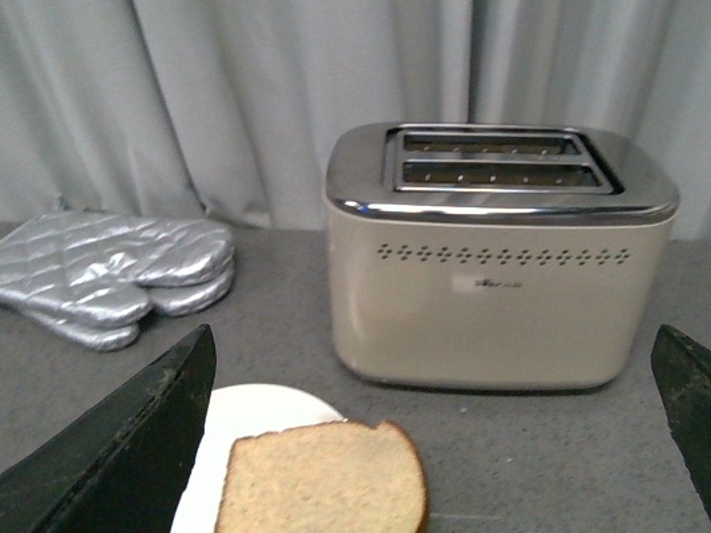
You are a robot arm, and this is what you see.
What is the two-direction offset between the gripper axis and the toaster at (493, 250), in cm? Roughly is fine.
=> 7 centimetres to the right, 12 centimetres down
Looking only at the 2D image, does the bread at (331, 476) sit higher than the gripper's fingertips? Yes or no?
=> no
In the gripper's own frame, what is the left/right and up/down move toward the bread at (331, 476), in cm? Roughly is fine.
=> 4 centimetres to the left, 25 centimetres down
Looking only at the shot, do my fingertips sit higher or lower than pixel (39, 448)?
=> higher
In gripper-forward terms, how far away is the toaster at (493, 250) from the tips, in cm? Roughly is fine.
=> 22 centimetres
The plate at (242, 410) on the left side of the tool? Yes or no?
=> yes
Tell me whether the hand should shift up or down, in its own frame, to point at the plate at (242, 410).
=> down
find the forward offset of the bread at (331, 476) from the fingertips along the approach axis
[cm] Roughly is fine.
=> 14 centimetres
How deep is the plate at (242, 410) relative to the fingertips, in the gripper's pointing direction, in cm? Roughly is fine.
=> 21 centimetres
